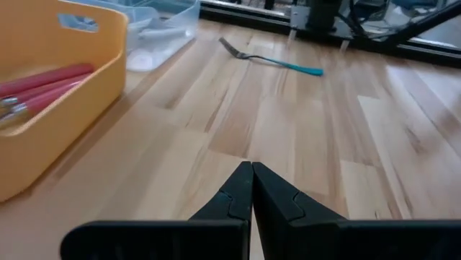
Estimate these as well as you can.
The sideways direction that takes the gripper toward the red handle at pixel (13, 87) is left.
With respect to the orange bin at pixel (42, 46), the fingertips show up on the right side of the frame.
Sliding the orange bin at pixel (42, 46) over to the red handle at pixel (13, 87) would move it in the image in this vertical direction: down.
